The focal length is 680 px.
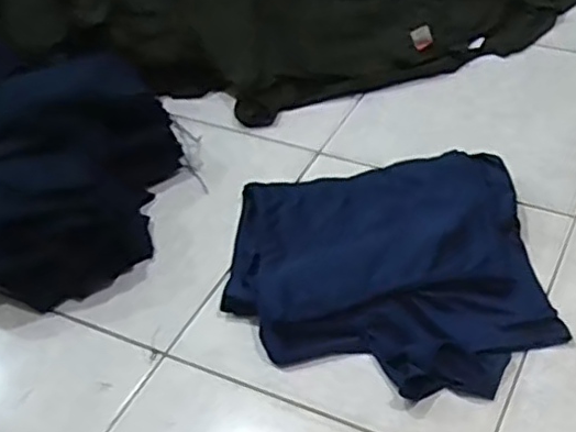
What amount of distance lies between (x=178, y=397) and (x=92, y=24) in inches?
25.29

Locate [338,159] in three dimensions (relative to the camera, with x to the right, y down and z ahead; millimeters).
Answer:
(78, -84, 1040)

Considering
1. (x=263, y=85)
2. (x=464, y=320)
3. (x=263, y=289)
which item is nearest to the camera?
(x=464, y=320)

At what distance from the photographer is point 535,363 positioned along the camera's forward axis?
731 mm

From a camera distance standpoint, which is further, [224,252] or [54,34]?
[54,34]

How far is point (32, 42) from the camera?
3.738ft

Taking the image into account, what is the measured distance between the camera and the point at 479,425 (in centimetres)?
69.4

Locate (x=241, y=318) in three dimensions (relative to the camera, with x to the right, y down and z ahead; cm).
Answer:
(-5.7, 12.8, 85.1)

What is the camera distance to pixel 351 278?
814 mm

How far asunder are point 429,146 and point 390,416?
0.47m

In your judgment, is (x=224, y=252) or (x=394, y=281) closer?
(x=394, y=281)

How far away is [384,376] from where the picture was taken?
0.75 meters

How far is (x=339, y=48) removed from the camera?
1.15 meters

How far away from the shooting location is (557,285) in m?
0.80

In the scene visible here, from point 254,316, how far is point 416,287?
0.20 metres

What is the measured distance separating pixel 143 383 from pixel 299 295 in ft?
0.68

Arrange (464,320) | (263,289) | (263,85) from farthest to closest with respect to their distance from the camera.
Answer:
(263,85)
(263,289)
(464,320)

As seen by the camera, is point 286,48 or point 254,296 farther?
point 286,48

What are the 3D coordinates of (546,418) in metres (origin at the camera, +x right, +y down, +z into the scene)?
(0.279, 0.218, 0.687)

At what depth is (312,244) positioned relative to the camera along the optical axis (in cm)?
86.6

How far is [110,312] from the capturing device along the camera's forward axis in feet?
2.95

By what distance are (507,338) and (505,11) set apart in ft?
2.31

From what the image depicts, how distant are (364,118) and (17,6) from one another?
60.6cm
